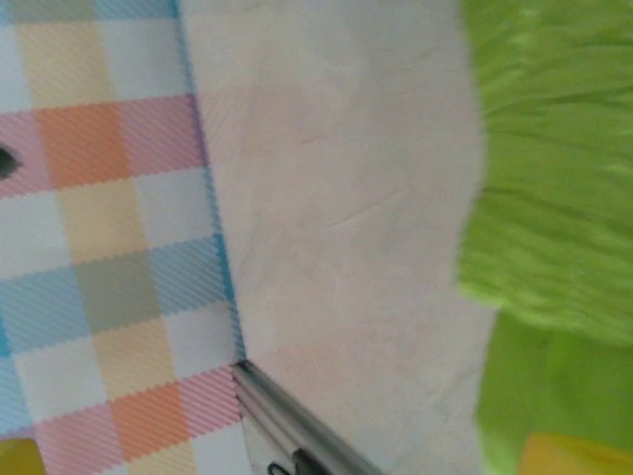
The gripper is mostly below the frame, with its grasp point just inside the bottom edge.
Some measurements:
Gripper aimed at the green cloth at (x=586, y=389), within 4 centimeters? No.
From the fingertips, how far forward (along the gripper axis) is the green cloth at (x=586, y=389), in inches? 1.3 inches.
